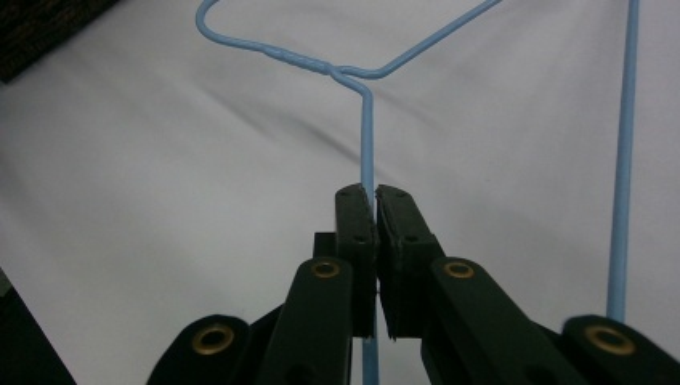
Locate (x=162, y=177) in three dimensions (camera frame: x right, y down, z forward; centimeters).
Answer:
(-9.8, -0.8, 19.4)

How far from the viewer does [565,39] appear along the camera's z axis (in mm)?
192

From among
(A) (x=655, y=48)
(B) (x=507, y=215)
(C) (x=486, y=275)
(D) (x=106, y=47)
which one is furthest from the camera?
(D) (x=106, y=47)

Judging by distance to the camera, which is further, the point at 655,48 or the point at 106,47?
the point at 106,47

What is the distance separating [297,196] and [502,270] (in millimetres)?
101

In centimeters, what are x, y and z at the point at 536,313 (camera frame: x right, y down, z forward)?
(8.2, 5.0, 14.3)

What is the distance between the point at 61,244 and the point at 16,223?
0.04m

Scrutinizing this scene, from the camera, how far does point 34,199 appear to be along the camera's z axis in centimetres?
20.0

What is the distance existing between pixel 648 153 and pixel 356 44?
0.16m

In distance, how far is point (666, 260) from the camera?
14.4 centimetres

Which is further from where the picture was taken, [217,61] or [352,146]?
[217,61]

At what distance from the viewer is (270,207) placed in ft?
0.58

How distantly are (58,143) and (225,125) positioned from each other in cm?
10.8

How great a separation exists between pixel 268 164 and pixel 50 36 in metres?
0.19

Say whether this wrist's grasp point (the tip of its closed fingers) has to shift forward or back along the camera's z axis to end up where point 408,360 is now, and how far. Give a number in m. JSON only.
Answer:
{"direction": "forward", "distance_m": 0.031}

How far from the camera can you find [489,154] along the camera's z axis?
0.17 meters

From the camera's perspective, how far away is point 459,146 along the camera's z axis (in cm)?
17.6

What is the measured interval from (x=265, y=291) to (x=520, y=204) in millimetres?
125

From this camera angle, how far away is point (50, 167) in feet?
0.68

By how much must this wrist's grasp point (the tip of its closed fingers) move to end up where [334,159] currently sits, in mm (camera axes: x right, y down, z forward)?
(-11, -24, 71)

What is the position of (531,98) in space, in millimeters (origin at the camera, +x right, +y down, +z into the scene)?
(100, -49, 181)

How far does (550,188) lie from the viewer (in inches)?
6.37

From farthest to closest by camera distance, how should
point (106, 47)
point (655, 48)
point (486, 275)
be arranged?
1. point (106, 47)
2. point (655, 48)
3. point (486, 275)

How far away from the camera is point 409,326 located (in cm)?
7.7

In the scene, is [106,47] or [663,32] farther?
[106,47]

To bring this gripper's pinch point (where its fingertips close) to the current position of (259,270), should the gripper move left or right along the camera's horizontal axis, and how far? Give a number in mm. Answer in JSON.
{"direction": "left", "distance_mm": 47}

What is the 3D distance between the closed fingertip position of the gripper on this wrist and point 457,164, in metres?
0.08
